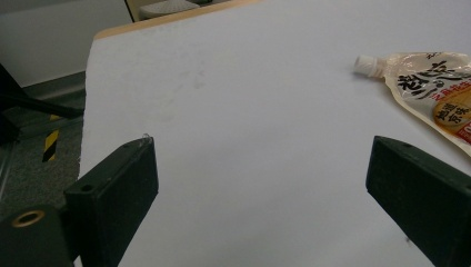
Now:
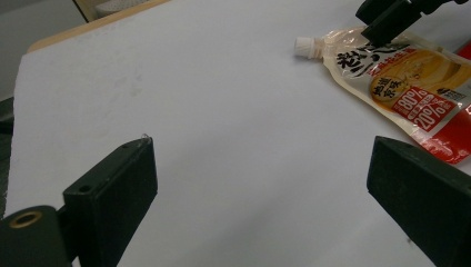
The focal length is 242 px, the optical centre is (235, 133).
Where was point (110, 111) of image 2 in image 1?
[174, 100]
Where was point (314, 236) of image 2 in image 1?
[376, 241]
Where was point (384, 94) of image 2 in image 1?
[449, 118]
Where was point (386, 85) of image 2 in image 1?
[451, 110]
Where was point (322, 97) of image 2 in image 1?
[382, 114]
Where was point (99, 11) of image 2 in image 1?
[142, 12]
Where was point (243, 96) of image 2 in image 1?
[303, 103]
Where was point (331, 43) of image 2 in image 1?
[393, 65]
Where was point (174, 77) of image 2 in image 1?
[236, 77]
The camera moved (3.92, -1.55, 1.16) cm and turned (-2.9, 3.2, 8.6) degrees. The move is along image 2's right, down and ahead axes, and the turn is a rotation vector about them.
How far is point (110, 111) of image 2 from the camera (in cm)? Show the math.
Same point in image 1: (174, 100)
Lens distortion: small
With the camera's turn undone = (174, 100) rotated by (2.9, -3.2, -8.6) degrees = (154, 98)
Disparity in x = 154 - 110 = 44 px
Pixels from centre = 154 - 235 = -81 px
Depth = (focal length * move right - pixels from centre * move ahead) / disparity = (242 * 3.92 - (-81) * 1.16) / 44 = (948.64 - (-93.96)) / 44 = 1042.6 / 44 = 23.7 cm
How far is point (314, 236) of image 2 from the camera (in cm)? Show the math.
Same point in image 1: (376, 241)
Lens distortion: small
With the camera's turn undone = (376, 241) rotated by (2.9, -3.2, -8.6) degrees = (369, 204)
Disparity in x = 369 - 314 = 55 px
Pixels from centre = 369 - 235 = 134 px
Depth = (focal length * move right - pixels from centre * move ahead) / disparity = (242 * 3.92 - 134 * 1.16) / 55 = (948.64 - 155.44) / 55 = 793.2 / 55 = 14.4 cm
